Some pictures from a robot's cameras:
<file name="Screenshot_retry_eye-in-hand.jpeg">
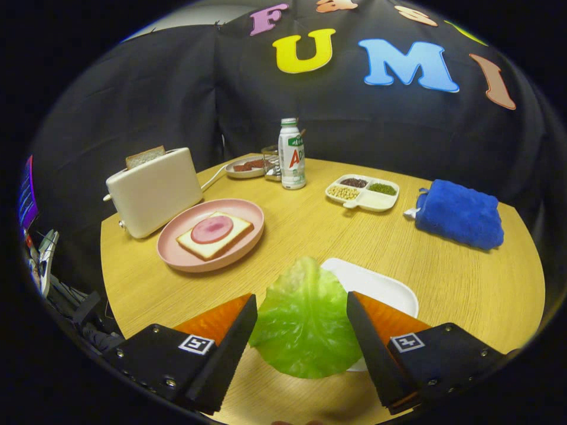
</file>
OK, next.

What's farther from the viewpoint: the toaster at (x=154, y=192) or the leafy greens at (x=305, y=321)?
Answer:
The toaster.
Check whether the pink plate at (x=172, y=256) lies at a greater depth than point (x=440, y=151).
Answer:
No.
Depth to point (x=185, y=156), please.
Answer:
377 mm.
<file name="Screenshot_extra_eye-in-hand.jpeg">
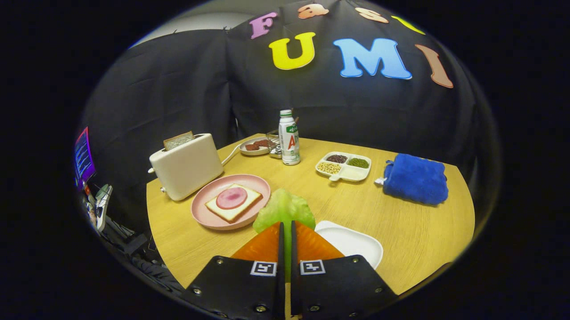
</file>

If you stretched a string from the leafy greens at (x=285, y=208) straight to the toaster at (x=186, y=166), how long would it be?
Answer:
345 mm.
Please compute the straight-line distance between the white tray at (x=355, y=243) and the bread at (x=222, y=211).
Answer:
272 mm.
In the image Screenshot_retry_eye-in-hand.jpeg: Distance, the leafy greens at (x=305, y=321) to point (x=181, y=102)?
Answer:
1150 mm.
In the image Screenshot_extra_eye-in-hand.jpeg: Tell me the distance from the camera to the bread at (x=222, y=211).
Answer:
267 mm.
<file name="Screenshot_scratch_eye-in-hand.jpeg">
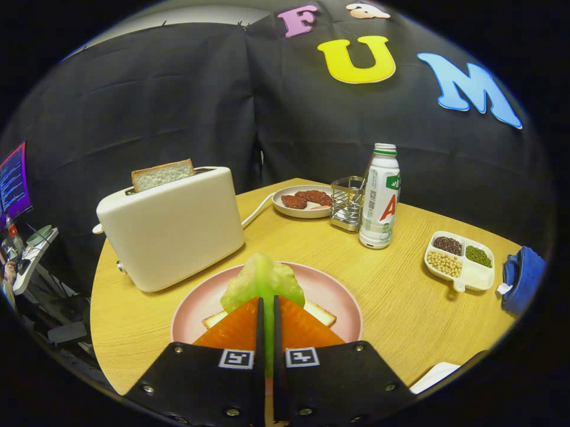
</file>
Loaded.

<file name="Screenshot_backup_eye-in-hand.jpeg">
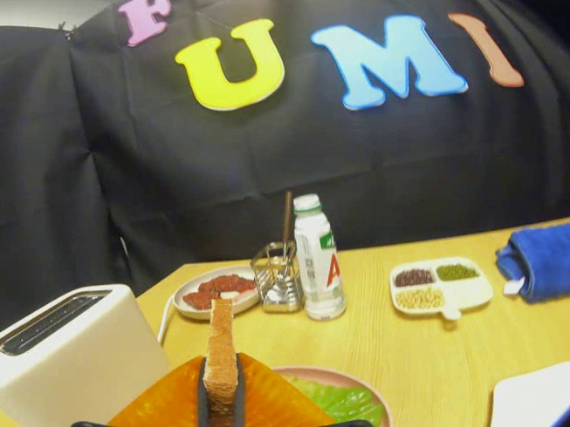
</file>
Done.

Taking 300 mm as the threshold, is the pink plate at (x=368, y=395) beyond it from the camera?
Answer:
No.
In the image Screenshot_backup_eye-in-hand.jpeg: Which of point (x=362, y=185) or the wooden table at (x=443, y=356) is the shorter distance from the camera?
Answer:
The wooden table at (x=443, y=356).
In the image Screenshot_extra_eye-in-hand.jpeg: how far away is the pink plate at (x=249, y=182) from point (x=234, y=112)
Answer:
868 mm.
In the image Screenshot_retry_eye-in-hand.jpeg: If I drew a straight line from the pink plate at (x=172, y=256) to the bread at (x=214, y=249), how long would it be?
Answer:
86 mm.
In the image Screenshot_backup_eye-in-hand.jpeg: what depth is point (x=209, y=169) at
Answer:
732 mm.
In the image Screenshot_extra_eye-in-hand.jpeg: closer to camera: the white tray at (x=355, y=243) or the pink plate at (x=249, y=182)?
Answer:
The white tray.
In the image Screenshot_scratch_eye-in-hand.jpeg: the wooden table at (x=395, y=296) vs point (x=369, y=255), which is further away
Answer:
Point (x=369, y=255).
